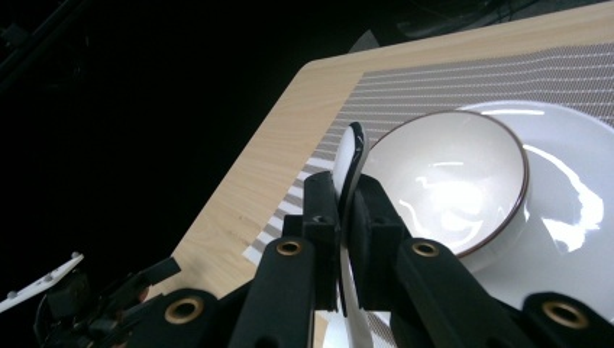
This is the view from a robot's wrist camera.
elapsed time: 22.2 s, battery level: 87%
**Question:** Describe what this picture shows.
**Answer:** A black gripper holds a slim white utensil near a white bowl with a brown rim, which sits by a white plate on a striped placemat on a light wooden table.

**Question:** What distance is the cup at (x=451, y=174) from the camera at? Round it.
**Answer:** 23 cm

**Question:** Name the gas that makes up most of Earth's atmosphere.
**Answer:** Nitrogen

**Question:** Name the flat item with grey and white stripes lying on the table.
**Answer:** A placemat

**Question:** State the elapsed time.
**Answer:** 22.2 s

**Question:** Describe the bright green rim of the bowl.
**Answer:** The bowl's rim is brown, not bright green.

